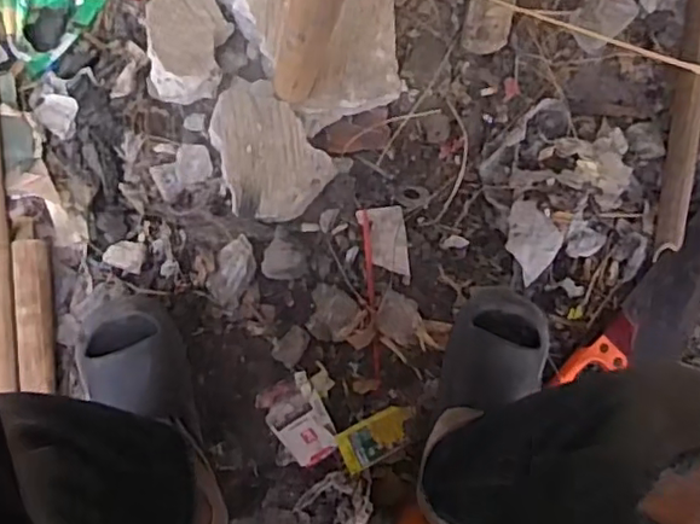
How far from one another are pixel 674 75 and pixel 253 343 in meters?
0.629

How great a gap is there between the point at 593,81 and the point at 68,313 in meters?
0.718

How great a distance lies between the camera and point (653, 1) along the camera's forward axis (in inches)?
34.95

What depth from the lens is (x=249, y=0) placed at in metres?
0.823

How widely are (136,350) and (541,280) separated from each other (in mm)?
505

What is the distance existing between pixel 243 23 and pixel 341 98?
15.6 cm

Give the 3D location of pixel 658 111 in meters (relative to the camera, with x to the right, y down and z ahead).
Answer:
(0.393, -0.192, 0.883)

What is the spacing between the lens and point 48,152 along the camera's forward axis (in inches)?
33.08

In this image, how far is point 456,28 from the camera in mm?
877

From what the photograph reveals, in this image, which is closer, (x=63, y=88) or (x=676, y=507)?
(x=676, y=507)

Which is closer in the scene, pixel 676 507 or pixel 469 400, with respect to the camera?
pixel 676 507

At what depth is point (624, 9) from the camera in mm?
865

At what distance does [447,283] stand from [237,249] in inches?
10.31

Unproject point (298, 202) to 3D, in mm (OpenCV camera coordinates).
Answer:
(-62, -72, 830)

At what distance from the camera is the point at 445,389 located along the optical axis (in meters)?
0.853

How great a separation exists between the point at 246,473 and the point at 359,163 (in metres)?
0.409

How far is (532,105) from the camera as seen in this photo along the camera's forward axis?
2.829ft

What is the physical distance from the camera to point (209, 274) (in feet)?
2.769

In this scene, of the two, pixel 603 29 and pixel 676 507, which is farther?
pixel 603 29

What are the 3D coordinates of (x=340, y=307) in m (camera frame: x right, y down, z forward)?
(-0.012, 0.056, 0.849)

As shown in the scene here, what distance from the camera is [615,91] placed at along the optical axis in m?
0.895
